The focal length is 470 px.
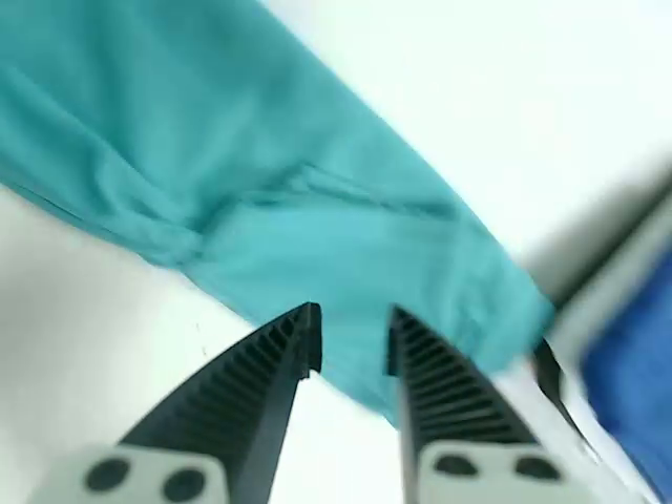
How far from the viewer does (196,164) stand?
0.230m

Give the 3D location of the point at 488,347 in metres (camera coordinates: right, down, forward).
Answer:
(0.078, 0.052, 0.260)

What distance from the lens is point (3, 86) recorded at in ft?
0.712

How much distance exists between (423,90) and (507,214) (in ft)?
0.259

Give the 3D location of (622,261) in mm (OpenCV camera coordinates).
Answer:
(137, 5, 236)

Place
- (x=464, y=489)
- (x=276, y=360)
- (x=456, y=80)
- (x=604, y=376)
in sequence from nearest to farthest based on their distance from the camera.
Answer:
1. (x=464, y=489)
2. (x=276, y=360)
3. (x=604, y=376)
4. (x=456, y=80)

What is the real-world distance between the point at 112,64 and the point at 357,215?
13.5 cm

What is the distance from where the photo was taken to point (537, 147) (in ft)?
0.828

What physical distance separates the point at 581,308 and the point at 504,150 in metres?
0.089

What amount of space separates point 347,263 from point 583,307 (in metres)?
0.119

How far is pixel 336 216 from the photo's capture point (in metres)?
0.240

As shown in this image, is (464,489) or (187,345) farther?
(187,345)

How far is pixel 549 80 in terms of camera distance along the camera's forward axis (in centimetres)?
24.9

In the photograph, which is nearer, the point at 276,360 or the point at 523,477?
the point at 523,477

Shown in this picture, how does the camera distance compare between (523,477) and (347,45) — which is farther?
(347,45)

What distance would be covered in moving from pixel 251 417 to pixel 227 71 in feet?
0.609

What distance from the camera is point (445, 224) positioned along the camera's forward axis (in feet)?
0.818

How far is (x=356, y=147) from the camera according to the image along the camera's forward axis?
239mm

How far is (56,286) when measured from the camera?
229 mm

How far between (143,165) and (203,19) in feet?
0.243

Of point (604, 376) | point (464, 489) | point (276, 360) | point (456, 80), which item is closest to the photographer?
point (464, 489)

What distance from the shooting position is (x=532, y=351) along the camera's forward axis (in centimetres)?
25.8

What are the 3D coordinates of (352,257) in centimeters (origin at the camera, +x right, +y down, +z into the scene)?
(0.3, 0.3, 24.4)
